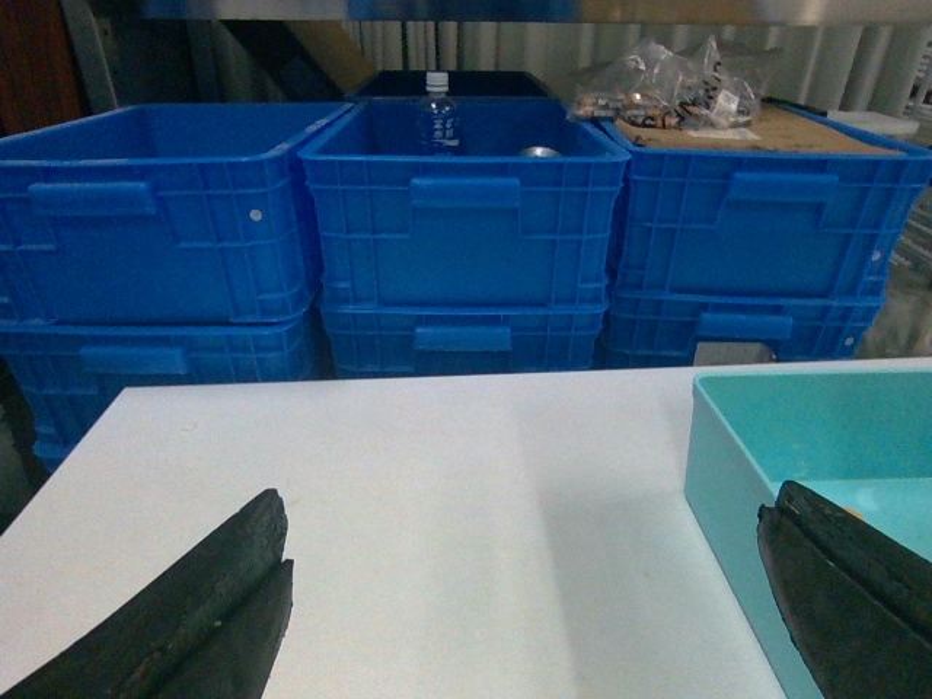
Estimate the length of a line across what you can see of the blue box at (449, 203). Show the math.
Physical size ≈ 28.8 cm
Edge pixels: (316, 203), (613, 203)
Size in the image = 613 - 316 = 297 px
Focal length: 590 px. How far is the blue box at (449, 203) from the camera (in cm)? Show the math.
Distance = focal length × physical size / size in the image = 590 × 28.8 / 297 = 57.2 cm
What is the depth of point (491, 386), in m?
0.59
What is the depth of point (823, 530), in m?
0.09
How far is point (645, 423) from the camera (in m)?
0.54
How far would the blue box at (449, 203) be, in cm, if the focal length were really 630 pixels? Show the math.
Distance = focal length × physical size / size in the image = 630 × 28.8 / 297 = 61.1 cm
